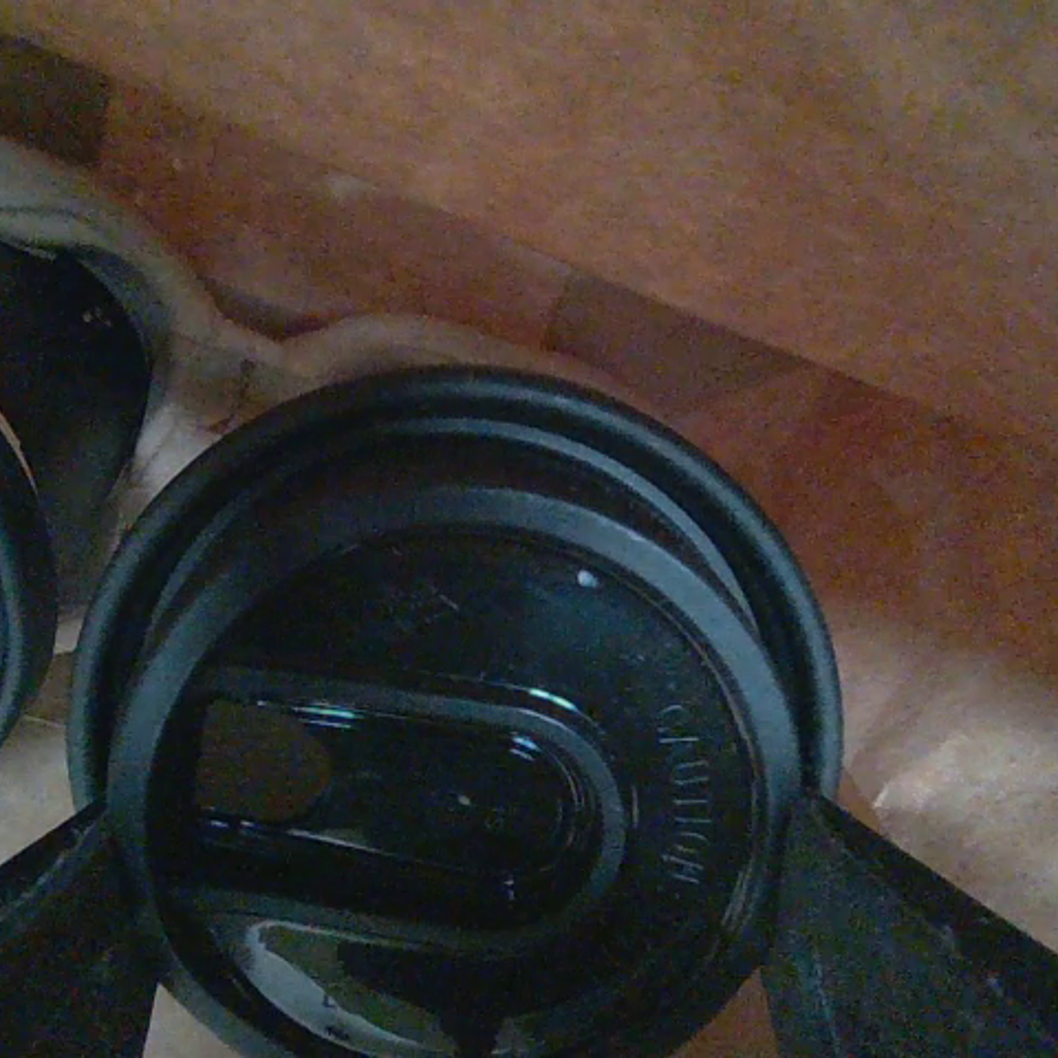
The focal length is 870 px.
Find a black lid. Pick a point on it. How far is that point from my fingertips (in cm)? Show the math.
Where the fingertips would meet: pixel (459, 832), depth: about 9.6 cm
Black lid: pixel (455, 715), depth: about 8.2 cm
Forward = object depth - fingertip depth = 8.2 - 9.6 = -1.4 cm
Right of the fingertips: about -0.1 cm
Down from the fingertips: about -1.6 cm
Distance = sqrt(forward^2 + right^2 + down^2) = sqrt((-1.4)^2 + (-0.1)^2 + (-1.6)^2) = 2.1 cm
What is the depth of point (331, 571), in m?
0.079
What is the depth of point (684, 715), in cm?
8.3
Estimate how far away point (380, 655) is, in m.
0.082
